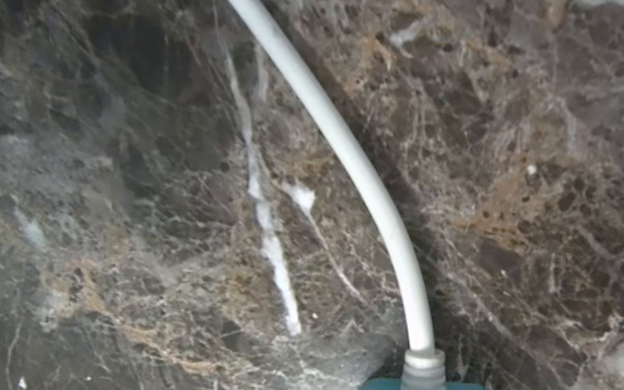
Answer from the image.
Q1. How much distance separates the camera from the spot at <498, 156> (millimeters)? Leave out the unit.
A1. 137

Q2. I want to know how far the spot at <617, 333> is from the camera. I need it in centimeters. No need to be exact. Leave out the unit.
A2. 12

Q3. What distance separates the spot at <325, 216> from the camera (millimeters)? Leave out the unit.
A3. 158

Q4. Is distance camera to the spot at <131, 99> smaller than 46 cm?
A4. yes

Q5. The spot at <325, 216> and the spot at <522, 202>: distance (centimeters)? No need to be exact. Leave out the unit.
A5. 6

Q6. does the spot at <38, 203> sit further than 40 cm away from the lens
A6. no

